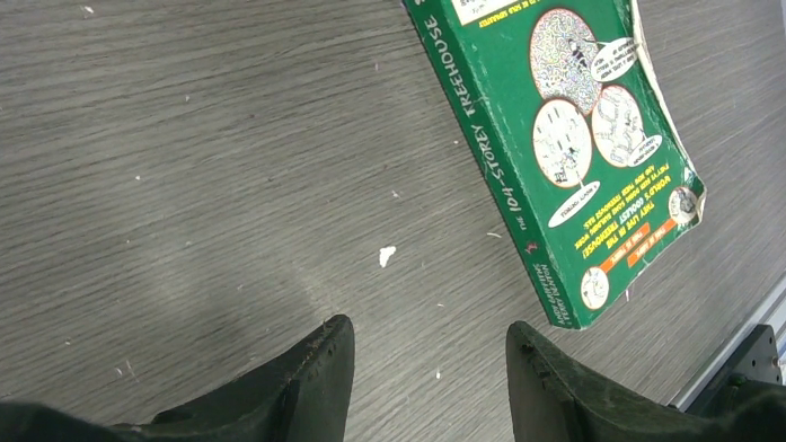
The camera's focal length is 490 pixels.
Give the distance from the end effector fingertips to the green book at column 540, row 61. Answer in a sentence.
The gap between the jaw tips and the green book at column 540, row 61 is about 15.7 cm.
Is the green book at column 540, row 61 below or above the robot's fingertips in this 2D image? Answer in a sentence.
In the 2D image, the green book at column 540, row 61 is above the robot's fingertips.
